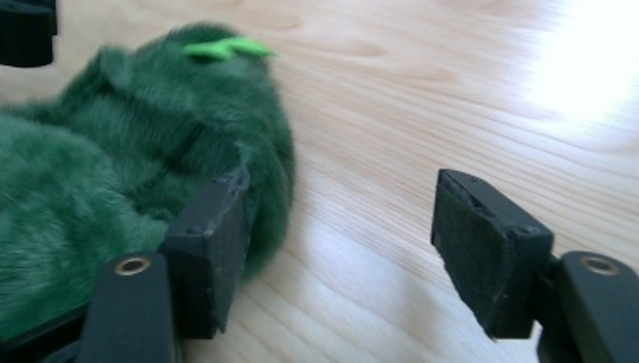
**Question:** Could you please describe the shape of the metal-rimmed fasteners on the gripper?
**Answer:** They look round from the front.

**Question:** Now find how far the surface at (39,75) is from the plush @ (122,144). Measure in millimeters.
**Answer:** 115

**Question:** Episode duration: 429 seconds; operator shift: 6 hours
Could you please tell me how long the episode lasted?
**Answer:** 429 seconds

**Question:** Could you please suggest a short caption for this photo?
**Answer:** Fuzzy green item beside an open gripper

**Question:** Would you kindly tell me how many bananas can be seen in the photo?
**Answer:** There are no bananas in the photo.

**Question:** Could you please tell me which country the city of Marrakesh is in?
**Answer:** Morocco

